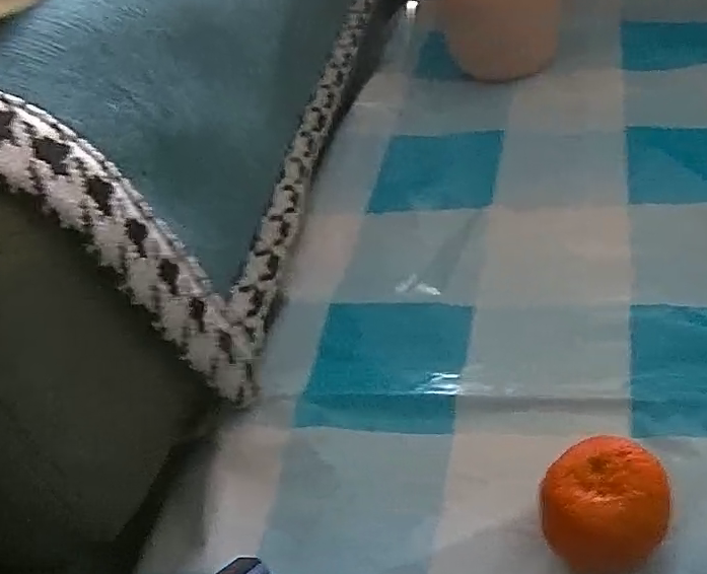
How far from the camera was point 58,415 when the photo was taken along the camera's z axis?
0.698 feet

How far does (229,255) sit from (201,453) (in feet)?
0.230

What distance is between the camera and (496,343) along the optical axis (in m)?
0.259

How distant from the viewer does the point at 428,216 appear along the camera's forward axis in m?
0.318

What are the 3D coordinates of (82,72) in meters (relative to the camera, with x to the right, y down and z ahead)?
(-0.083, -0.066, 0.213)

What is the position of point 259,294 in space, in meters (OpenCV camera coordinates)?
(-0.035, 0.002, 0.284)

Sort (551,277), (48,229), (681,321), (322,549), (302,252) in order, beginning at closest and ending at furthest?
1. (48,229)
2. (322,549)
3. (681,321)
4. (551,277)
5. (302,252)

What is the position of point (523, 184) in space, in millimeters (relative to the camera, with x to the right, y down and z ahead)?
(71, -45, 317)

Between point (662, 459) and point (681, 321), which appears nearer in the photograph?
point (662, 459)

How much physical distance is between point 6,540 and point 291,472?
4.01 inches

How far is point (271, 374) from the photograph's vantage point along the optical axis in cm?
27.7

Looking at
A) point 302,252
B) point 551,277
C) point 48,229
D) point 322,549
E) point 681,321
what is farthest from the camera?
point 302,252

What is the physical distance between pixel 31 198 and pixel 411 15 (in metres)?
0.332

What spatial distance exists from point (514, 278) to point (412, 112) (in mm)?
136

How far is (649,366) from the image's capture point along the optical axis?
23.4 centimetres

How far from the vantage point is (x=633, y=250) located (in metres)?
0.273

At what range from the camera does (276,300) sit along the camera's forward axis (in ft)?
0.998

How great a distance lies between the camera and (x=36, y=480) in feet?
0.705

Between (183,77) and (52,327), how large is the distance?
9.6 centimetres

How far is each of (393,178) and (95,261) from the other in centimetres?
16.7

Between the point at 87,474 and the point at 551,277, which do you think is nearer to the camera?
the point at 87,474

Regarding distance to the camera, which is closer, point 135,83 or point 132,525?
point 135,83

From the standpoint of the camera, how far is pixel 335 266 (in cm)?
31.0
